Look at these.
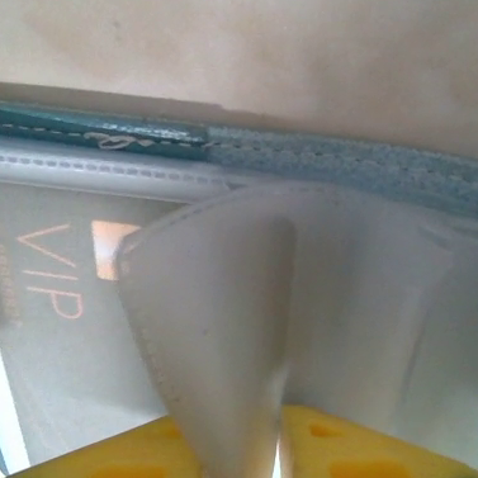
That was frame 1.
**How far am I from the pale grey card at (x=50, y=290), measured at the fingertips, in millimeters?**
45 millimetres.

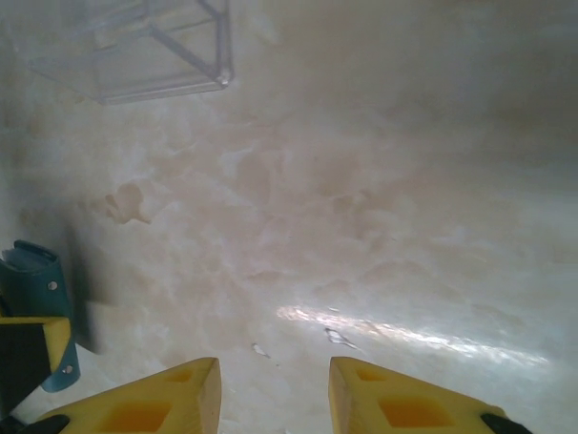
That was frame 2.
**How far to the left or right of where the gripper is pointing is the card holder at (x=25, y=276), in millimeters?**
168 millimetres to the left.

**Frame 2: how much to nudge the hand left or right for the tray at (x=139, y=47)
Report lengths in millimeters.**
75 millimetres to the left.

